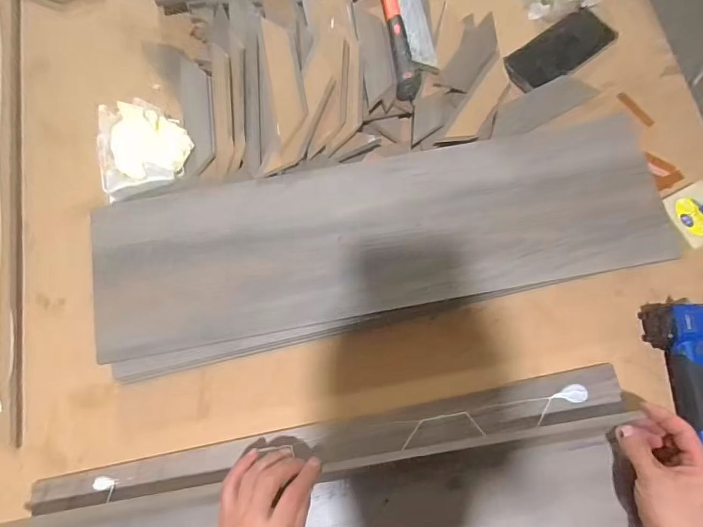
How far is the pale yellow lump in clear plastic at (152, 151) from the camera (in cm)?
54.0
